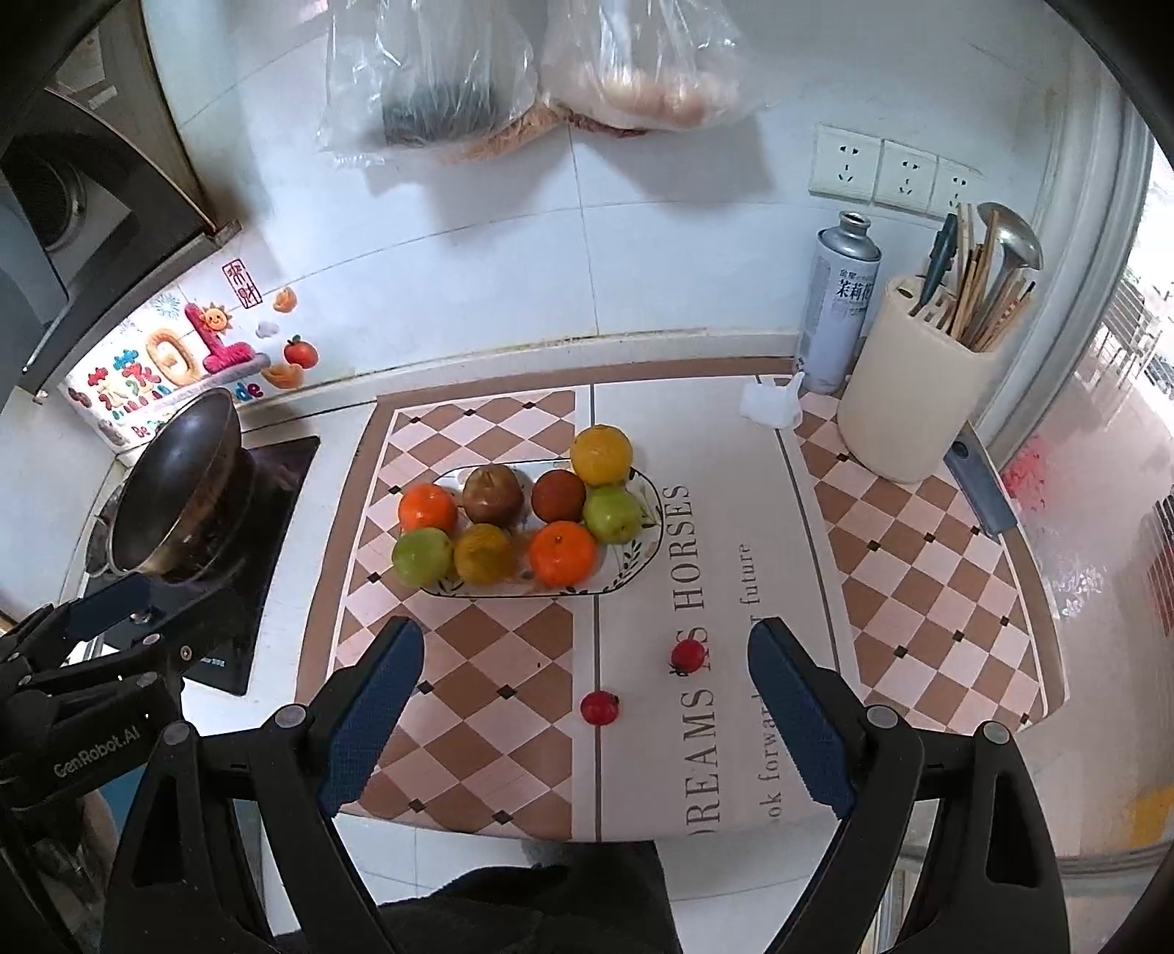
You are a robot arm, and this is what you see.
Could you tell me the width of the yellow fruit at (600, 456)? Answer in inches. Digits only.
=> 2.4
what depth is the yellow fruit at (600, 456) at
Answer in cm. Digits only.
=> 43.4
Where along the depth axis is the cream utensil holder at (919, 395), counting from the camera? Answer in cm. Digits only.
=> 35.8
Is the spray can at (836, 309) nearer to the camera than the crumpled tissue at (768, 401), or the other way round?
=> spray can
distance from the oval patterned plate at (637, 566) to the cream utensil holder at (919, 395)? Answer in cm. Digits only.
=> 33.9
